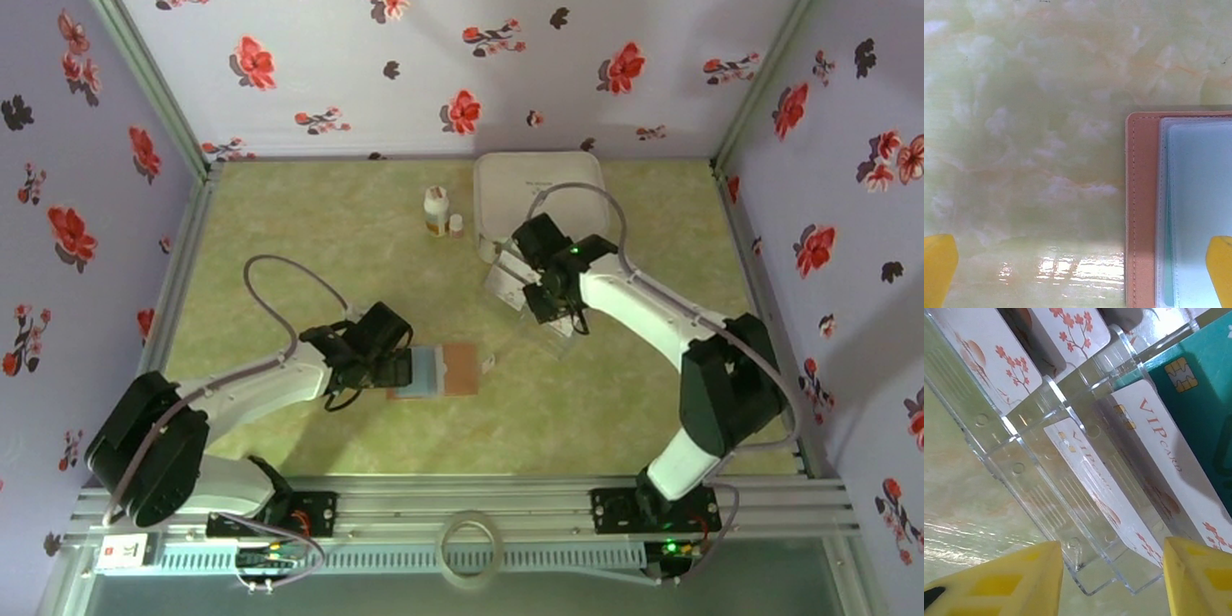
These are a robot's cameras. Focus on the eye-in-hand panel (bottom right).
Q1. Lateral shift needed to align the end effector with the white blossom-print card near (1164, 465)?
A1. 2.0 centimetres right

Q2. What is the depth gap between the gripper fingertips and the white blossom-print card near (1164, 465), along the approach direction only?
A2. ~2.8 centimetres

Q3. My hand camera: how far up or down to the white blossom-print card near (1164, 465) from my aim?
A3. 1.7 centimetres up

